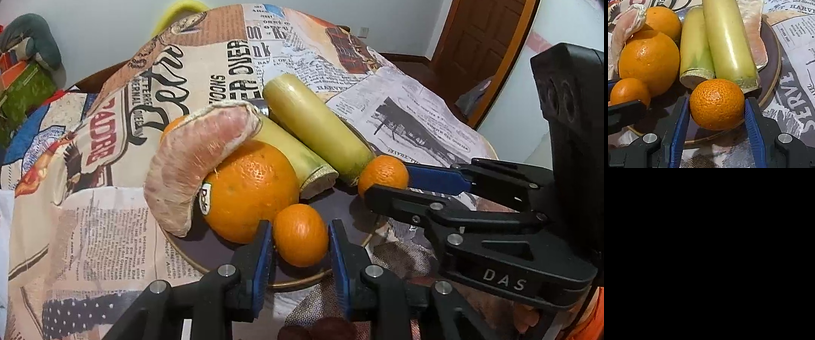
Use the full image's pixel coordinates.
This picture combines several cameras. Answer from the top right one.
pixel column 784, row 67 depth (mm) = 174
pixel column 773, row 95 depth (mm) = 162
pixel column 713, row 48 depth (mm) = 165
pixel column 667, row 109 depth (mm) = 180
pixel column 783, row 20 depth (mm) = 208
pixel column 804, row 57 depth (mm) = 174
